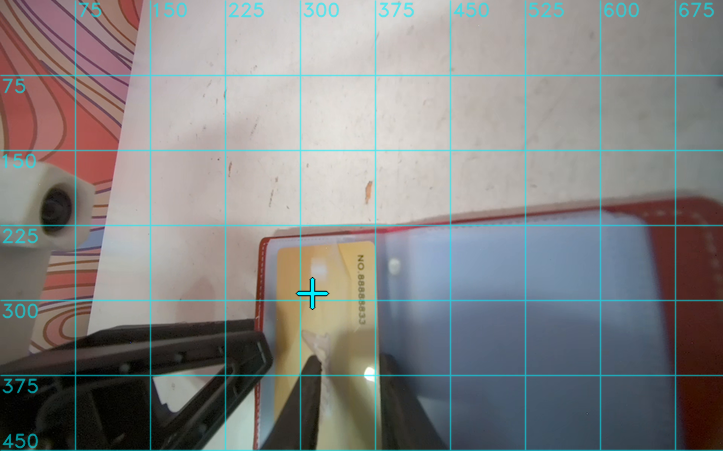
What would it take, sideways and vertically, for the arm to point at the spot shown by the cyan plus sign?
0.5 inches left and 0.5 inches up.
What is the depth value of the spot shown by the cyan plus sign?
4.4 inches.
